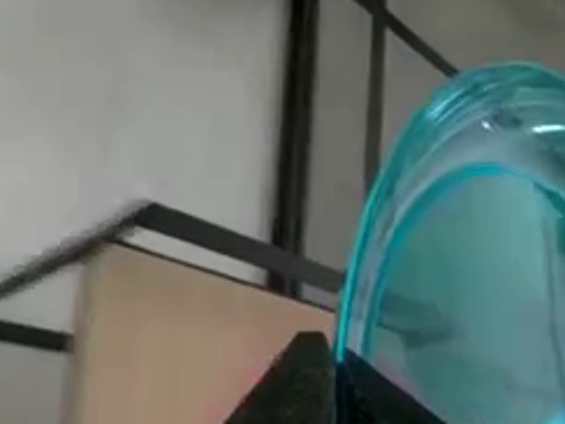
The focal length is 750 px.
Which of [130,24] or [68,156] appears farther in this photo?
[130,24]

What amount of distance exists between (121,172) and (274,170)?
145 mm

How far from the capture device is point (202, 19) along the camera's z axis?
0.57 metres

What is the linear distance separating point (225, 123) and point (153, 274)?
28.1 cm

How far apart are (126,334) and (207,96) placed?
1.004ft

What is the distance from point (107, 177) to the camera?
1.552ft

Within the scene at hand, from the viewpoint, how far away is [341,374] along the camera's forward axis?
93 millimetres

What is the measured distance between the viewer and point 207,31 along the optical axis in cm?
57.3

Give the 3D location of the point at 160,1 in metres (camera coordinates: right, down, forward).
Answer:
(-0.089, -0.153, 0.545)

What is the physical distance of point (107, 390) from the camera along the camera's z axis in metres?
0.27

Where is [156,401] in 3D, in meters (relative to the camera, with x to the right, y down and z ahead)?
(-0.049, 0.073, 0.283)

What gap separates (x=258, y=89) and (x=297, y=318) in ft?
0.95

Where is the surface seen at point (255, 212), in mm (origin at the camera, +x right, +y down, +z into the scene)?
(-21, 0, 565)

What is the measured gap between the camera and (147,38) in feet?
1.73

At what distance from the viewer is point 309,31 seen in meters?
0.64

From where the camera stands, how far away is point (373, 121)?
2.27 meters

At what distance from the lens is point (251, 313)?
1.086 ft

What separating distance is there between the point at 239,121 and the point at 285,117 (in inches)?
1.96

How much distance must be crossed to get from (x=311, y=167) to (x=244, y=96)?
0.08m
